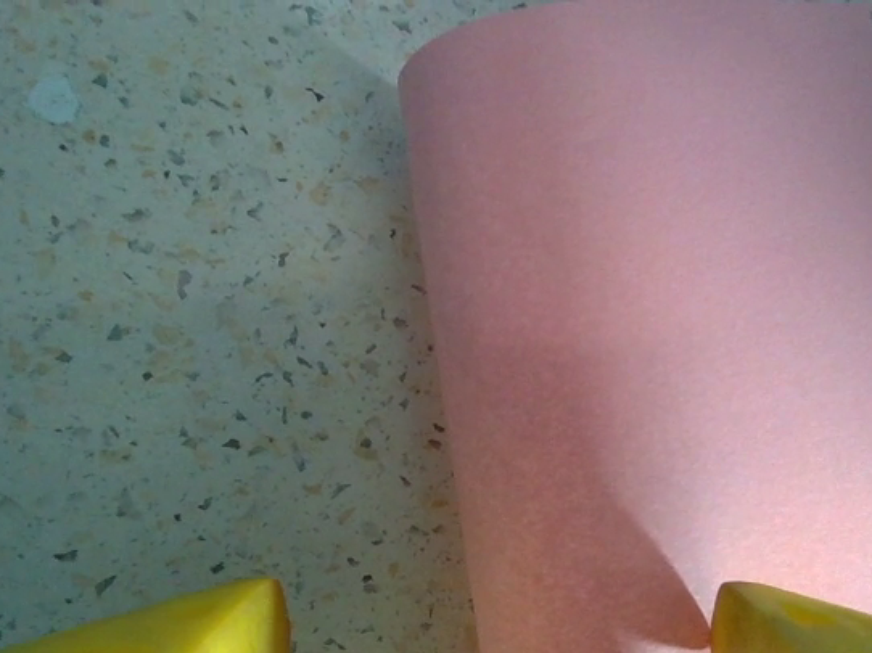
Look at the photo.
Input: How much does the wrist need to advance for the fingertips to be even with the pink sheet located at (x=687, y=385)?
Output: ~18 millimeters
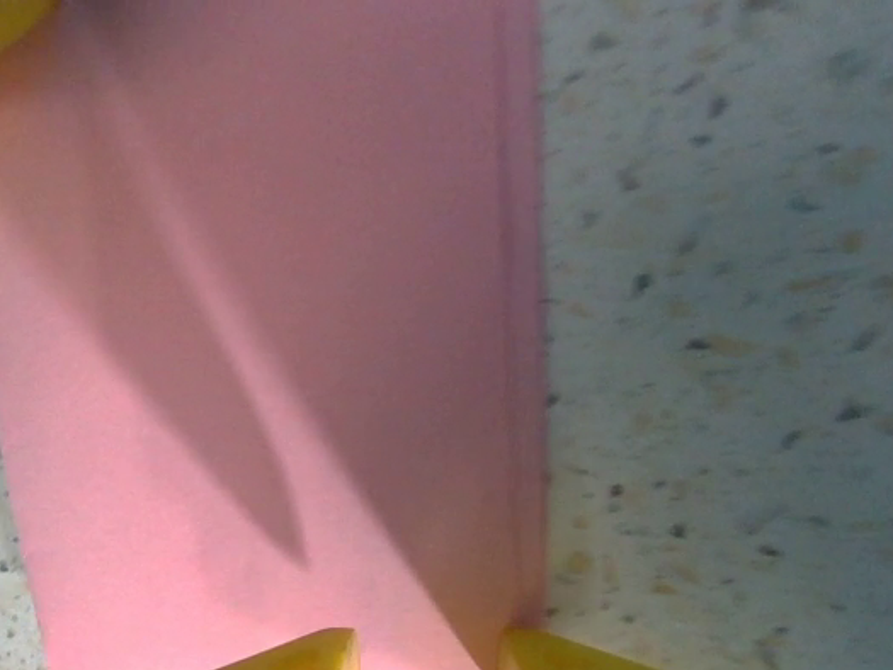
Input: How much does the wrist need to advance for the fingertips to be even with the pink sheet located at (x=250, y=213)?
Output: ~26 millimeters
